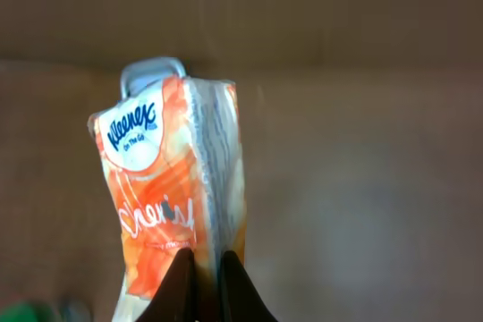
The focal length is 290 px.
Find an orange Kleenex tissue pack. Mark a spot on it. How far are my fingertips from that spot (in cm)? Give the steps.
Where the fingertips would meet: pixel (215, 266), depth ≈ 9.5 cm
Orange Kleenex tissue pack: pixel (167, 134), depth ≈ 9.1 cm
Forward = object depth - fingertip depth = 9.1 - 9.5 = -0.4 cm
Right of the fingertips ≈ -1.5 cm
Down from the fingertips ≈ -4.3 cm
Distance = √(forward² + right² + down²) = √((-0.4)² + (-1.5)² + (-4.3)²) = 4.6 cm
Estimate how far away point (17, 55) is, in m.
0.54
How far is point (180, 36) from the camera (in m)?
0.39
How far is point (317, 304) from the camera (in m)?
0.30
